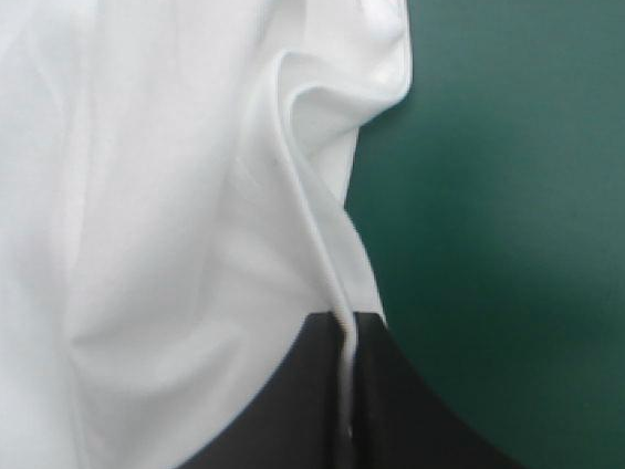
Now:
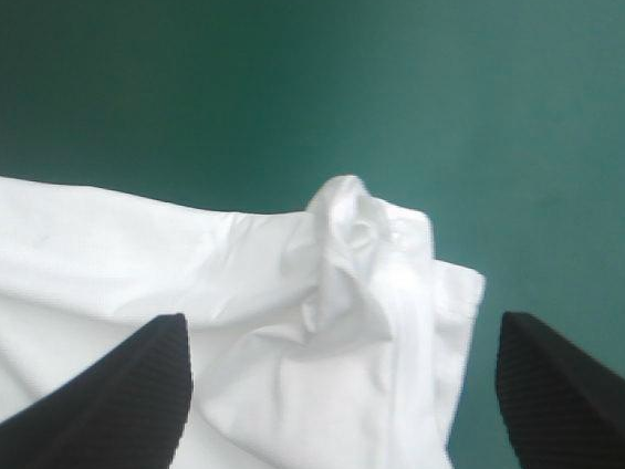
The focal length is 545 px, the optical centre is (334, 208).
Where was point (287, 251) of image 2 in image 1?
out of view
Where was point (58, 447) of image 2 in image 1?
on the gripper
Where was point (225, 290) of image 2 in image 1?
out of view
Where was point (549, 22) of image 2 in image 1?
out of view
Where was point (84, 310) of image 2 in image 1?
out of view
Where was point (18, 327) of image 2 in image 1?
out of view
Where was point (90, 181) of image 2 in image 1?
out of view
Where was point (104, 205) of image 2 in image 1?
out of view
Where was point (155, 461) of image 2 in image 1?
on the gripper
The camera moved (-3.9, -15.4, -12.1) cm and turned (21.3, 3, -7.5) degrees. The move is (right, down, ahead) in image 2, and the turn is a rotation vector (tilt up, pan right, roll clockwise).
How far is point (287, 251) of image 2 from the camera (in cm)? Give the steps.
Same point in image 1: out of view, so can't triangulate
Depth by eye ≈ 28.2 cm
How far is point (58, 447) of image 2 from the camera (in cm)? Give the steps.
Same point in image 1: it moves with the camera, so can't triangulate
Depth by eye ≈ 7.1 cm
